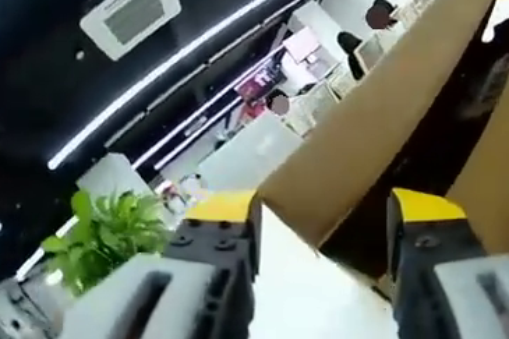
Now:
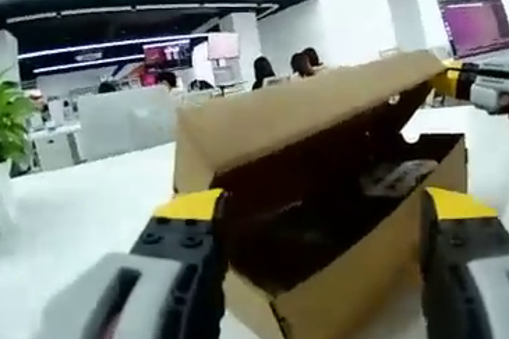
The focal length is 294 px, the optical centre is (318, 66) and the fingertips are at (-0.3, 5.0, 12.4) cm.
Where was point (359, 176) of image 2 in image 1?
[457, 106]
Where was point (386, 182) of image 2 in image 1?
[481, 95]
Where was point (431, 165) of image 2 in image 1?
out of view
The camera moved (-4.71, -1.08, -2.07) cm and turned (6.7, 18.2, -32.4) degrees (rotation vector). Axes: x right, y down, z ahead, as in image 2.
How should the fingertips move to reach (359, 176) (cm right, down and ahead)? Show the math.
Same point in image 1: (457, 106)
Lens distortion: too large to triangulate
Estimated depth ≈ 33.7 cm
Right of the camera ≈ 4.9 cm
Down from the camera ≈ 13.4 cm
From the fingertips = (right, down, depth) - fingertips = (4.9, 13.4, 33.7) - (-0.3, 5.0, 12.4) = (5.2, 8.4, 21.3) cm
Is that point where the fingertips would close? no
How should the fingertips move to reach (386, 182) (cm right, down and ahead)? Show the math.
Same point in image 1: (481, 95)
Lens distortion: too large to triangulate
Estimated depth ≈ 30.1 cm
Right of the camera ≈ 7.6 cm
Down from the camera ≈ 12.8 cm
From the fingertips = (right, down, depth) - fingertips = (7.6, 12.8, 30.1) - (-0.3, 5.0, 12.4) = (7.9, 7.8, 17.7) cm
Is that point where the fingertips would close? no
